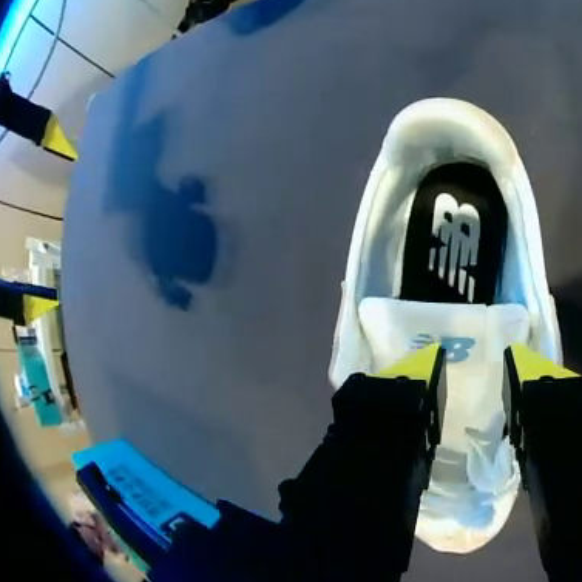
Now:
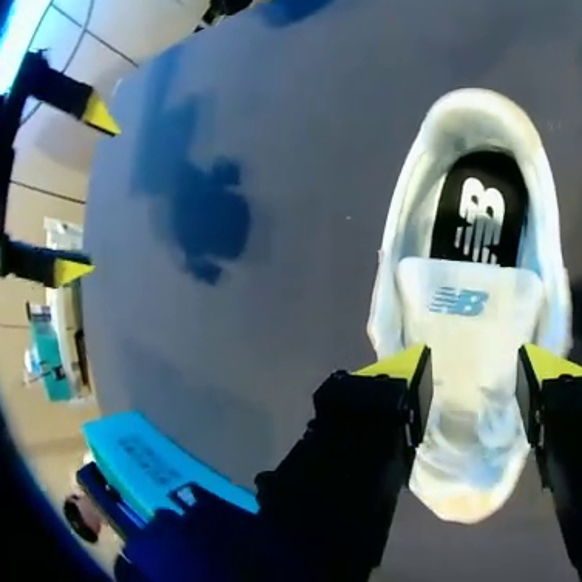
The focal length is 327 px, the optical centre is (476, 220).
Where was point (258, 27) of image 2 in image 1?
[228, 35]
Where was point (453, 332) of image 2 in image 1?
hidden
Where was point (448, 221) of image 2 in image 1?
[420, 241]
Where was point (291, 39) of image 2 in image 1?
[258, 47]
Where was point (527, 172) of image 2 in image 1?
[503, 185]
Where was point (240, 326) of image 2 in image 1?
[216, 348]
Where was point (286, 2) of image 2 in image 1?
[257, 8]
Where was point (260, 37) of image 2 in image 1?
[230, 46]
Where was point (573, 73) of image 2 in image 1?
[550, 74]
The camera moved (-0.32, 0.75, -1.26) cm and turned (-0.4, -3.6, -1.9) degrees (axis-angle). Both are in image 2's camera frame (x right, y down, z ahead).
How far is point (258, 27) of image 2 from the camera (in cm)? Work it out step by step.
Same point in image 1: (228, 35)
Lens distortion: too large to triangulate
Estimated depth ≈ 30.2 cm
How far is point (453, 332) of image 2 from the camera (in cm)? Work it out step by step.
Same point in image 1: hidden, so can't triangulate
Estimated depth ≈ 14.5 cm
